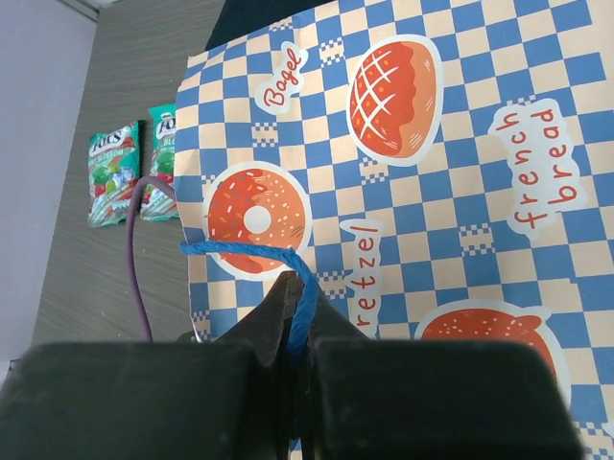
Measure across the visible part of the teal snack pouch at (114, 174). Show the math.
Real span ≈ 14.4 cm
Edge pixels: (114, 132), (114, 223)
Apparent span = 223 - 132 = 91 px
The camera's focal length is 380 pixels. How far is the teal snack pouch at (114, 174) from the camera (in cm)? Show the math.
Distance from the camera = focal length * real span / apparent span = 380 * 14.4 / 91 = 60.1 cm
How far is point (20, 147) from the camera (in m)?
0.69
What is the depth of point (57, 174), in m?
0.74
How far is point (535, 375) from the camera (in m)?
0.03
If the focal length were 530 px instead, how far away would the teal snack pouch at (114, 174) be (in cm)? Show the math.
Distance from the camera = focal length * real span / apparent span = 530 * 14.4 / 91 = 83.9 cm
